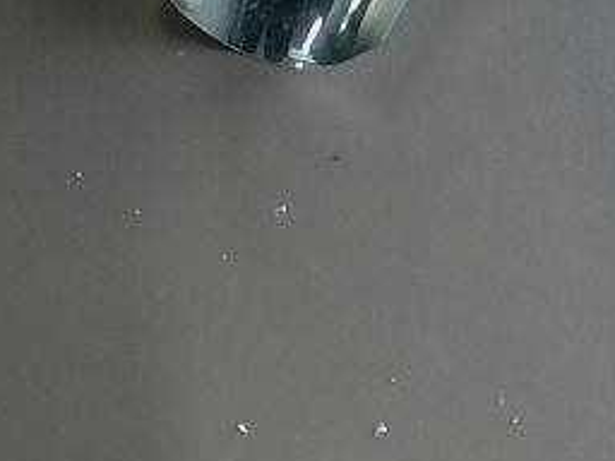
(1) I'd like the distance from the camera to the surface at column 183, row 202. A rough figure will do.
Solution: 32 centimeters
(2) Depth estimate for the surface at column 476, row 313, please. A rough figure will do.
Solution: 31 centimeters
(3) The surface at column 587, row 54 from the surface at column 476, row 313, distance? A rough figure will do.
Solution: 8 centimeters
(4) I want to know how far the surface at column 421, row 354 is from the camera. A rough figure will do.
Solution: 32 centimeters
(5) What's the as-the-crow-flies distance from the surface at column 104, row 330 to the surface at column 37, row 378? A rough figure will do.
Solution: 2 centimeters
